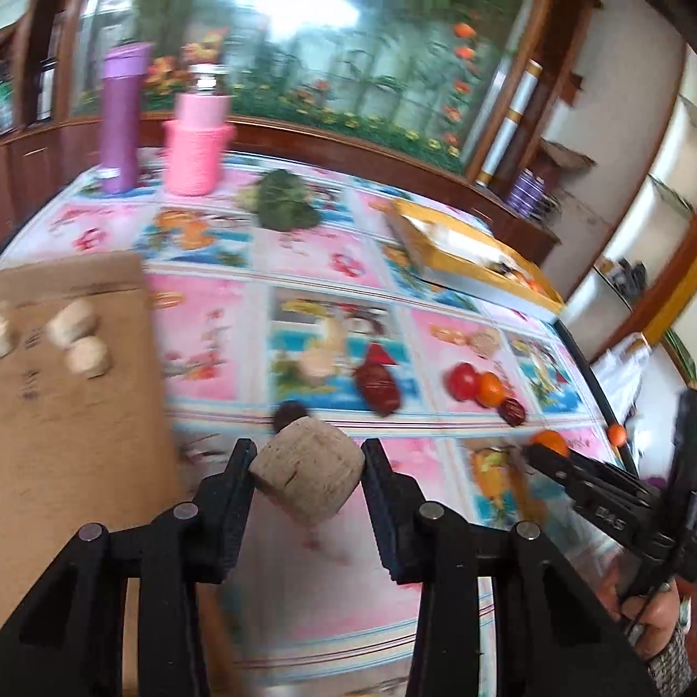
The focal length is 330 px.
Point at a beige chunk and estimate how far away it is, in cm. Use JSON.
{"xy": [308, 475], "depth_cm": 10.0}
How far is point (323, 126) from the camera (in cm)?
106.7
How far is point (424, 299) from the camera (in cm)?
36.0
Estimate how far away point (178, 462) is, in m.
0.176
